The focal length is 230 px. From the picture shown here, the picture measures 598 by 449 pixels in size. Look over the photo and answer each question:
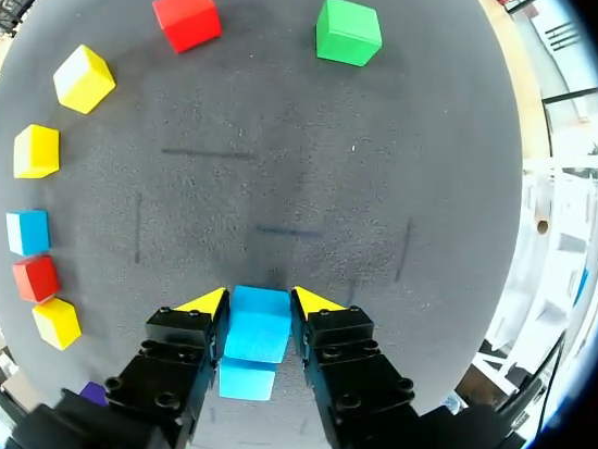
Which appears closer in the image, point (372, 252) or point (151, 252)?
point (151, 252)

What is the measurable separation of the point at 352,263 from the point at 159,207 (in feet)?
0.377

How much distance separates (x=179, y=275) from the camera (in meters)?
0.117

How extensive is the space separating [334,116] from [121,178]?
0.129 meters

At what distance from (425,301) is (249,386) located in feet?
0.436

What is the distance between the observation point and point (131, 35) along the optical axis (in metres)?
0.084

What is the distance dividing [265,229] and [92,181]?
11.5cm

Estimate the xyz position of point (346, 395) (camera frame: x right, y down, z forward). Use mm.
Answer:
(14, 46, 49)

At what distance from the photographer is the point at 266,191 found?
118 millimetres

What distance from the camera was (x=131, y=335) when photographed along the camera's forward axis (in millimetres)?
117

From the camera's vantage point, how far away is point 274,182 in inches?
4.64

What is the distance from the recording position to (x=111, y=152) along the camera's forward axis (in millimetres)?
98

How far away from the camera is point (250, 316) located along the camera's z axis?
0.097 meters

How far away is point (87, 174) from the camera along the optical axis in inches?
3.81

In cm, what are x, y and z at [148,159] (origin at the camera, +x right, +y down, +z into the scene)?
(-8.3, -3.6, 10.4)

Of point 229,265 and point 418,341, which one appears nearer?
point 229,265

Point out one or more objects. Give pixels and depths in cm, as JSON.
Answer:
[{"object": "blue cube", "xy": [258, 328], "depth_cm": 9.8}]

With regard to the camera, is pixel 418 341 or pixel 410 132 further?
pixel 418 341
